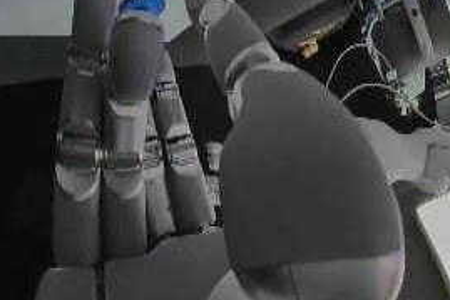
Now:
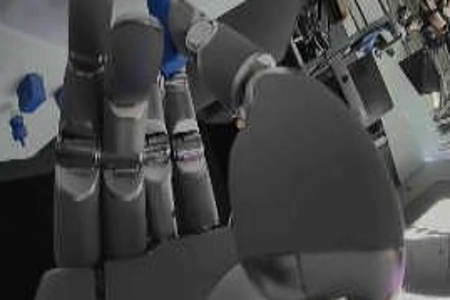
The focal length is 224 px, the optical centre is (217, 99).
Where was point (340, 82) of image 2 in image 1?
[410, 16]
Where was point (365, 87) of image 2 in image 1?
[434, 24]
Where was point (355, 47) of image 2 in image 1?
out of view
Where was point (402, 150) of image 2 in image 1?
out of view
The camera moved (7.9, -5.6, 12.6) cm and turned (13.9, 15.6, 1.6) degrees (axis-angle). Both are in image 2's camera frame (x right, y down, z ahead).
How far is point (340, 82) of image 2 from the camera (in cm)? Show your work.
Same point in image 1: (410, 16)
Lens distortion: too large to triangulate
Depth by eye ≈ 115.1 cm
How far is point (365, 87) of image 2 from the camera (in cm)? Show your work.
Same point in image 1: (434, 24)
Lens distortion: too large to triangulate
Depth by eye ≈ 116.3 cm
